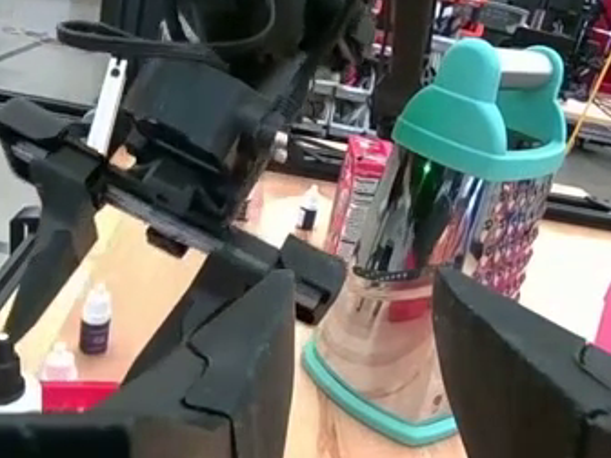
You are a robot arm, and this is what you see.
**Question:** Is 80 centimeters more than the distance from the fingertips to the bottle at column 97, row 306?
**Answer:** Yes.

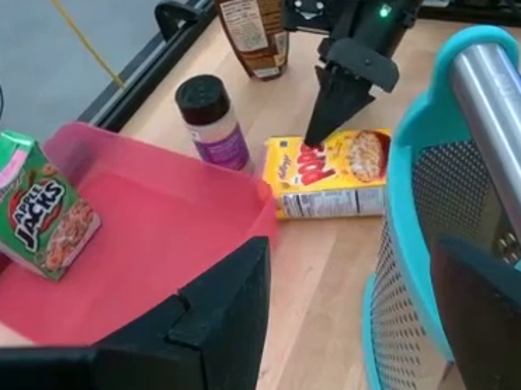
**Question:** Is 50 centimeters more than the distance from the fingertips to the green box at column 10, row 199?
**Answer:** Yes.

